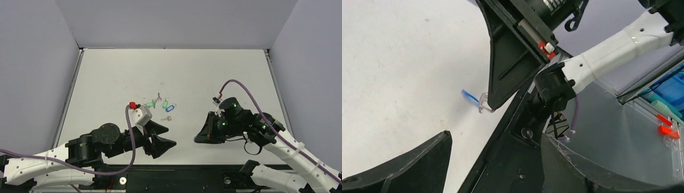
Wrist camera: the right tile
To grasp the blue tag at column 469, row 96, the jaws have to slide left.
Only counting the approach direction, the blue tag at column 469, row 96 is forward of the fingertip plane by 278 mm.
